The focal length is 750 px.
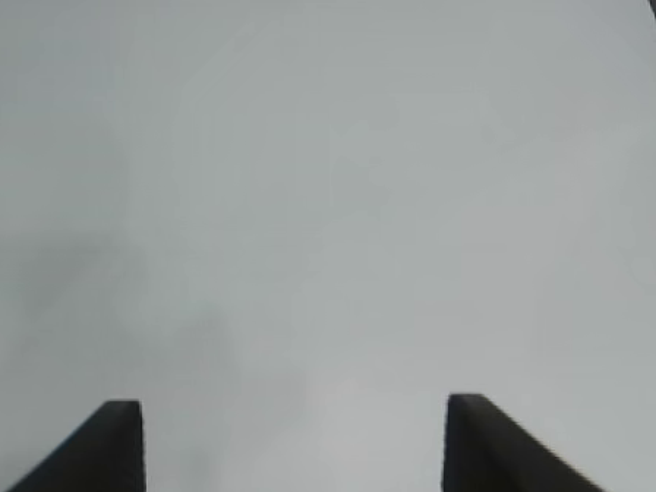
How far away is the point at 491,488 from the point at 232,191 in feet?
1.310

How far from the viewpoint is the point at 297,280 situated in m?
0.435

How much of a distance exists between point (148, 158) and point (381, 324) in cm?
20.3

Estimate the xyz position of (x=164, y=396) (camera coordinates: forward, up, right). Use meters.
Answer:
(0.379, -0.077, -0.084)

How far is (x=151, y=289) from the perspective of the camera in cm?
42.7

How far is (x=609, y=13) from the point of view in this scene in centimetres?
63.5

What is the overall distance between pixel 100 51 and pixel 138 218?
0.195m

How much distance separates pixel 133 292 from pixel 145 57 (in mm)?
239

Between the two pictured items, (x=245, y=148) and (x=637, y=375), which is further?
(x=245, y=148)

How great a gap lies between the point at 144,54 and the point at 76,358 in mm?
286

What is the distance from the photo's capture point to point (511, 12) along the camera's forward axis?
635 millimetres

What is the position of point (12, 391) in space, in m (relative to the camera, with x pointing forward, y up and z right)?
(0.378, -0.075, -0.163)

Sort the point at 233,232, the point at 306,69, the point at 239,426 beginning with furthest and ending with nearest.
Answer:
the point at 306,69 → the point at 233,232 → the point at 239,426

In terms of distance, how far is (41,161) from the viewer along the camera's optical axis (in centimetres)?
49.9

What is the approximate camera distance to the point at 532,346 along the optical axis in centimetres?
40.8

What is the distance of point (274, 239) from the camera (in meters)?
0.456

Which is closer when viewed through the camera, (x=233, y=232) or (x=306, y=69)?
(x=233, y=232)

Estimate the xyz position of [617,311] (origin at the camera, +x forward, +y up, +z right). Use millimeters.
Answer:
(425, -36, 158)

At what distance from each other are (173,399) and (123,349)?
4.3 centimetres

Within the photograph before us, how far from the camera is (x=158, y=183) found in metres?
0.488

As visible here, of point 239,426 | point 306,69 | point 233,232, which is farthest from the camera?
point 306,69

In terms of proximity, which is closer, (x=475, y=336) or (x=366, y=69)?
(x=475, y=336)

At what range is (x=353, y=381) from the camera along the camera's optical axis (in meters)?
0.389
